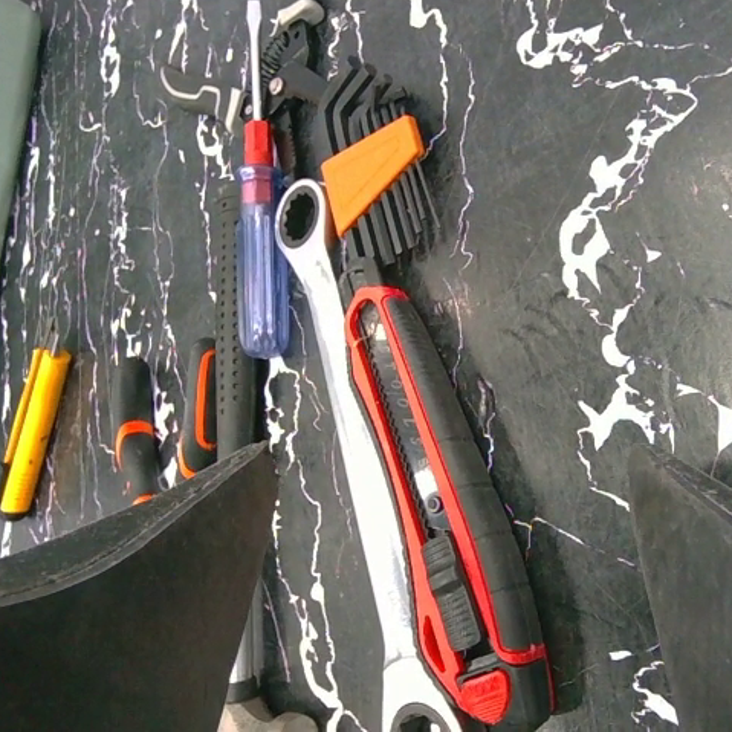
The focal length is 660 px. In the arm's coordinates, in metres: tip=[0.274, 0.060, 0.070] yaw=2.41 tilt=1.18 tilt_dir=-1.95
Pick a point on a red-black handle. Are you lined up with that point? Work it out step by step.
Red-black handle: pixel (477, 613)
Going straight down, the gripper lands at: (560, 458)
Gap right in the picture: about -0.019 m
Gap up in the picture: about -0.044 m
Picture right, in the arm's axes = (cos(yaw), sin(yaw)) = (cos(2.41), sin(2.41)) = (-0.744, 0.668)
Picture up, in the arm's axes = (-sin(yaw), cos(yaw)) = (-0.668, -0.744)
Move = gap right * picture right + gap up * picture up = -0.019 * (-0.744, 0.668) + (-0.044) * (-0.668, -0.744) = (0.044, 0.020) m
New position = tip + move = (0.274, 0.060) + (0.044, 0.020) = (0.318, 0.080) m
Distance to move = sqrt(0.044^2 + 0.020^2) = 0.048 m
Lined up (within 0.02 m)? 0.048 >= 0.02, so no
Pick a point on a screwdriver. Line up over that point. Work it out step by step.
Screwdriver: pixel (260, 262)
Going straight down, the gripper lands at: (560, 458)
Gap right in the picture: about -0.129 m
Gap up in the picture: about 0.086 m
Picture right, in the arm's axes = (cos(yaw), sin(yaw)) = (cos(2.41), sin(2.41)) = (-0.744, 0.668)
Picture up, in the arm's axes = (-sin(yaw), cos(yaw)) = (-0.668, -0.744)
Move = gap right * picture right + gap up * picture up = -0.129 * (-0.744, 0.668) + 0.086 * (-0.668, -0.744) = (0.039, -0.150) m
New position = tip + move = (0.274, 0.060) + (0.039, -0.150) = (0.313, -0.090) m
Distance to move = sqrt(0.039^2 + (-0.150)^2) = 0.155 m
Already lined up (within 0.02 m)? 0.155 >= 0.02, so no
